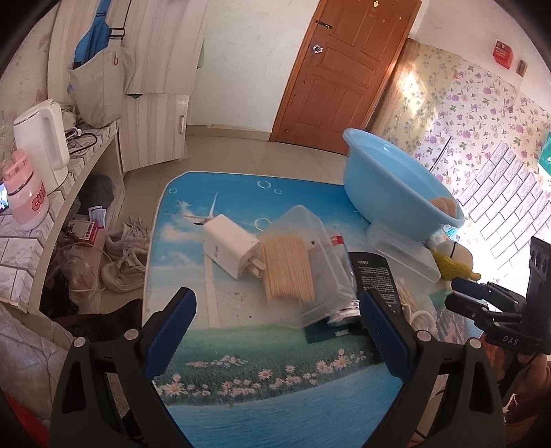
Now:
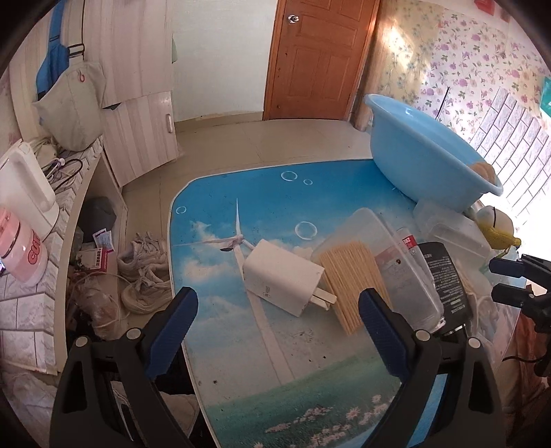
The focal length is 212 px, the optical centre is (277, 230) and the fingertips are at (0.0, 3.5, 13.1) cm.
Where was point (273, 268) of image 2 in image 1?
[224, 232]
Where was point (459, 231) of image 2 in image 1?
[404, 251]
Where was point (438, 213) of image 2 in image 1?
[386, 232]
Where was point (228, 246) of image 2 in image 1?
[200, 222]
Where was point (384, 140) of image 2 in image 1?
[353, 168]
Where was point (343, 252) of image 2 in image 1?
[283, 240]
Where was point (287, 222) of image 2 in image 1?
[251, 215]
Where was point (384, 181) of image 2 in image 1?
[348, 204]
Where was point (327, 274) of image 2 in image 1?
[264, 249]
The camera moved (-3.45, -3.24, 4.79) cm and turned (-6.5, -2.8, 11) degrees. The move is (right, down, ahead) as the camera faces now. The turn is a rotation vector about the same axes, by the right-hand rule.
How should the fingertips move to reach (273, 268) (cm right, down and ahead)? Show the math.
In image 1: (224, 232)
Lens distortion: small
With the camera's turn undone = (224, 232) rotated by (6.5, 2.8, -11) degrees = (234, 217)
Disparity in y = 217 - 268 = -51 px
Pixels from centre = 217 - 230 = -13 px
Depth = (focal length * move down - pixels from centre * move ahead) / disparity = (212 * (-3.24) - (-13) * 4.79) / (-51) = (-686.88 - (-62.27)) / (-51) = -624.61 / (-51) = 12.2 cm
Right of the camera = (x - centre x) * depth / focal length = (273 - 277) * 12.2 / 212 = -0.2 cm
Down from the camera = (y - centre y) * depth / focal length = (268 - 230) * 12.2 / 212 = 2.2 cm
Offset = (right, down, depth) - fingertips = (-0.2, 2.2, 12.2) - (0.0, 3.5, 13.1) = (-0.2, -1.3, -0.9) cm
Between the fingers? maybe
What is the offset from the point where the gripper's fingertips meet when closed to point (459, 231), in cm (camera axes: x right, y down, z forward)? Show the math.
In image 1: (404, 251)
Lens distortion: too large to triangulate
Estimated depth ≈ 17.4 cm
Right of the camera ≈ 20.6 cm
Down from the camera ≈ 0.1 cm
Offset = (right, down, depth) - fingertips = (20.6, 0.1, 17.4) - (0.0, 3.5, 13.1) = (20.6, -3.4, 4.3) cm
Between the fingers? no
